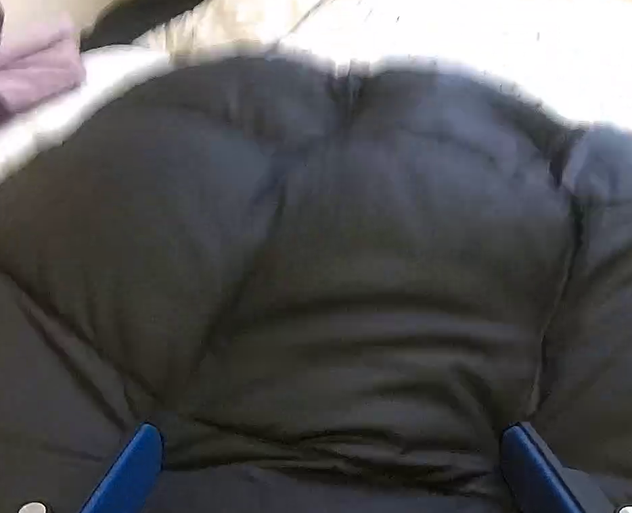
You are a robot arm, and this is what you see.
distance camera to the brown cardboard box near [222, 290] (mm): not in this picture
farther from camera (pixel [384, 507] vs pixel [108, 11]): pixel [108, 11]
